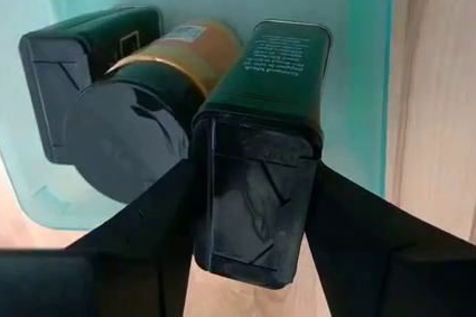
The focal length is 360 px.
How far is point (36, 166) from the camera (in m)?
0.272
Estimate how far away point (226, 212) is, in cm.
9.4
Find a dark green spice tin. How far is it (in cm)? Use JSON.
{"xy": [258, 142], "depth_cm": 8.3}
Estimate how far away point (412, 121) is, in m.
0.203
